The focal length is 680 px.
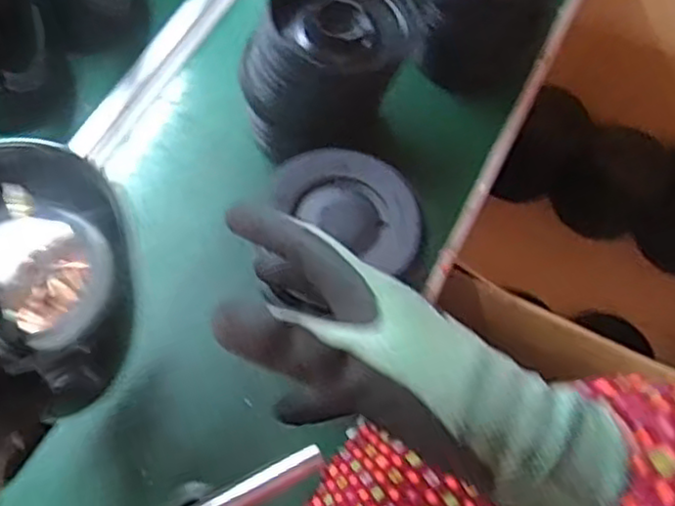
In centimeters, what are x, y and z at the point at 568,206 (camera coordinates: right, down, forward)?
(34.0, -7.7, 112.8)

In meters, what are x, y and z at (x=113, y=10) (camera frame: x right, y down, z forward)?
(-0.237, -0.258, 0.671)

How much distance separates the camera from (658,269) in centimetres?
111.3

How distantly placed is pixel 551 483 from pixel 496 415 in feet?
0.098

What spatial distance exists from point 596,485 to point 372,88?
1.362 feet

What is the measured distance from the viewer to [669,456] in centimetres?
27.0

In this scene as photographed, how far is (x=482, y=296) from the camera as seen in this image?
674mm

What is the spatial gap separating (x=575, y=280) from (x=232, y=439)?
29.57 inches

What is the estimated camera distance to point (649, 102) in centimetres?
102.1

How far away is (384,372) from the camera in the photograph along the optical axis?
272 millimetres

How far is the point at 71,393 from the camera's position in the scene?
0.417 metres

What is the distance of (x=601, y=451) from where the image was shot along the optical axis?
277 millimetres

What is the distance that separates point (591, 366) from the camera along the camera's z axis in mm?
672

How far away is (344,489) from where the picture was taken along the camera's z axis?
1.585 feet

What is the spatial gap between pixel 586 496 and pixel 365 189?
0.908 feet

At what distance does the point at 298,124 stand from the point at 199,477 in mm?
308

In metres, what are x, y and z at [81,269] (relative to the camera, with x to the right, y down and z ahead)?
(-0.139, 0.009, 0.348)
